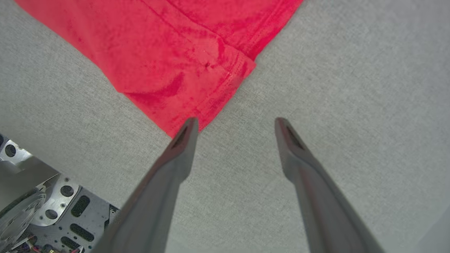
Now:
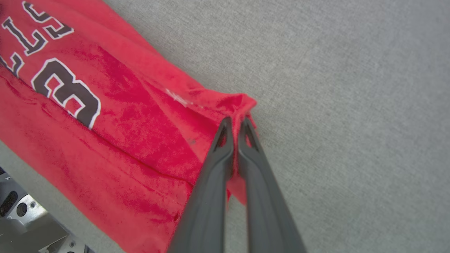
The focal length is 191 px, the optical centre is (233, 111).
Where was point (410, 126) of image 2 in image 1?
[383, 94]
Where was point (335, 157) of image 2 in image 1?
[309, 119]
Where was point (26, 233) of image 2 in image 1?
[20, 172]
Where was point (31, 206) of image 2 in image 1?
[19, 147]
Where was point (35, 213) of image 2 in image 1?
[24, 154]
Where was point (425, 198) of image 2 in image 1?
[379, 157]
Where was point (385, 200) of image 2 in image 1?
[345, 156]
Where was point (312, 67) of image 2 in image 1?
[301, 28]
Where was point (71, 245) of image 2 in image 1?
[66, 180]
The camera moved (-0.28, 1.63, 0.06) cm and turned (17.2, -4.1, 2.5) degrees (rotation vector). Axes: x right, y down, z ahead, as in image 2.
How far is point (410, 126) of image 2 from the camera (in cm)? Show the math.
Match in image 1: (383, 94)
Lens distortion: too large to triangulate
Depth by eye ≈ 17.1 cm
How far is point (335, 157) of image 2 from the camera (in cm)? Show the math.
Match in image 1: (309, 119)
Lens distortion: small
With the camera's turn undone = (309, 119) rotated by (-17.2, 4.1, -2.5) degrees = (332, 176)
Parallax in y = 176 − 157 = 19 px
Pixels from centre = 176 − 111 = 65 px
Depth = (focal length × move down − pixels from centre × move ahead) / parallax = (191 × 1.63 − 65 × 0.06) / 19 = (311.33 − 3.9) / 19 = 307.43 / 19 = 16.2 cm
